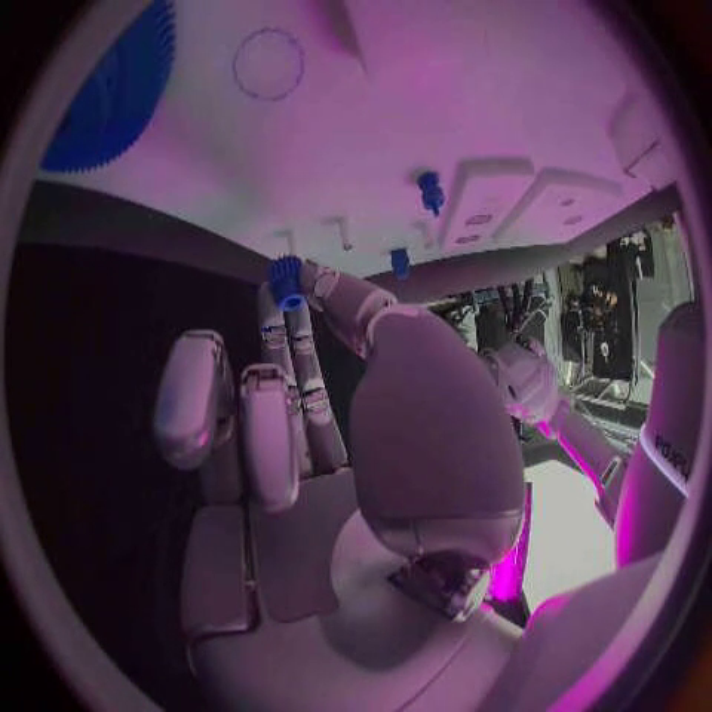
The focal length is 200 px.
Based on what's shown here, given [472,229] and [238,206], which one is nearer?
[238,206]

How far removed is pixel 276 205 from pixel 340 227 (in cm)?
5.8

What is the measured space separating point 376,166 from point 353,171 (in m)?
0.013

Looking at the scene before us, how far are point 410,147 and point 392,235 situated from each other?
0.097 m

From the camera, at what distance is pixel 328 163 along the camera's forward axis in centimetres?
9.3

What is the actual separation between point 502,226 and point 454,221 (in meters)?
0.063

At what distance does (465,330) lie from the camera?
1459 mm

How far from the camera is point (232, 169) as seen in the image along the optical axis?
0.254 feet

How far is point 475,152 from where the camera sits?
0.079 m

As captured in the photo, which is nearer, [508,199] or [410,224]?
[508,199]

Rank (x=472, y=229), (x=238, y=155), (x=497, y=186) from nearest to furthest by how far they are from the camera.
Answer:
(x=238, y=155) < (x=497, y=186) < (x=472, y=229)

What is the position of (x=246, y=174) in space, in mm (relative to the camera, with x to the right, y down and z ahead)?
(-56, -79, 84)

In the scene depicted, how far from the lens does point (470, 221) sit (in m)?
0.142

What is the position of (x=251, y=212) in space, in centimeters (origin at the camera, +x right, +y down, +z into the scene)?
(-6.7, -7.8, 11.4)

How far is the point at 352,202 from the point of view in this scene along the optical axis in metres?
0.127

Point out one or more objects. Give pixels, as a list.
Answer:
- small blue gear (285, 281)

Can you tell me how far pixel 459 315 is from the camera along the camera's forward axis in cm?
144.7

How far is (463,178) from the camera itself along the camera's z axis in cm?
9.8
